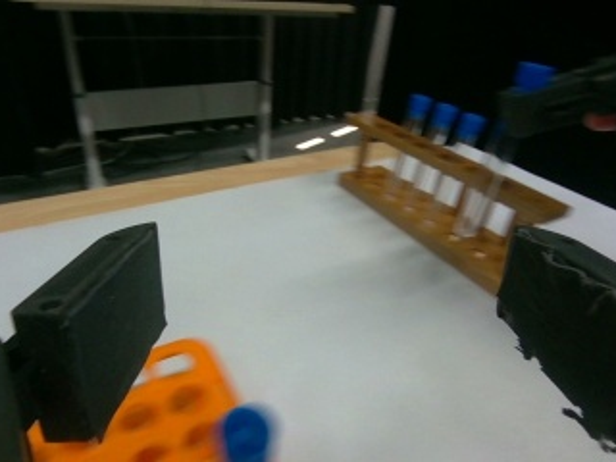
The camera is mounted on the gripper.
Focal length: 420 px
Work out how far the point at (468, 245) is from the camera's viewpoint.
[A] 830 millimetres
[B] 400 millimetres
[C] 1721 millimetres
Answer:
[B]
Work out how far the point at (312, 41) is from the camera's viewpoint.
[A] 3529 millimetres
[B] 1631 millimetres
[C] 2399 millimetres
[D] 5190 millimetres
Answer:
[C]
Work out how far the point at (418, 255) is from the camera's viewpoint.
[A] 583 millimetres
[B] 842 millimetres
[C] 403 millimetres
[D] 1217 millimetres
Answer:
[C]
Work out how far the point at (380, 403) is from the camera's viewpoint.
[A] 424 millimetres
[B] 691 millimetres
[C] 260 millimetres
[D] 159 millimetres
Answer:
[C]
